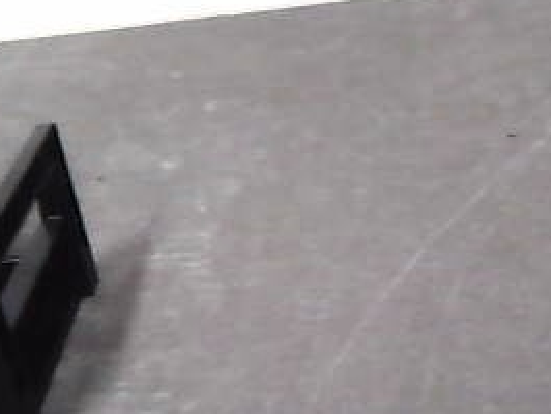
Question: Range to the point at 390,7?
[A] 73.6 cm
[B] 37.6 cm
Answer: [A] 73.6 cm

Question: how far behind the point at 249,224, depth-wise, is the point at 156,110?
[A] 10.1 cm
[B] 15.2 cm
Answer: [B] 15.2 cm

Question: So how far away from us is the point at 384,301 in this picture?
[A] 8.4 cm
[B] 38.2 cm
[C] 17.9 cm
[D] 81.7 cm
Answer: [B] 38.2 cm

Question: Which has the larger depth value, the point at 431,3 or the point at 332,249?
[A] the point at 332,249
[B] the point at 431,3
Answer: [B] the point at 431,3

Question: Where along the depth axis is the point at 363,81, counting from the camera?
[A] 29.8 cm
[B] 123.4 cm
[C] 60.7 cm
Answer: [C] 60.7 cm

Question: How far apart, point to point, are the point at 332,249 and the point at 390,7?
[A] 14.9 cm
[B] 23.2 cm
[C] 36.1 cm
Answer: [C] 36.1 cm

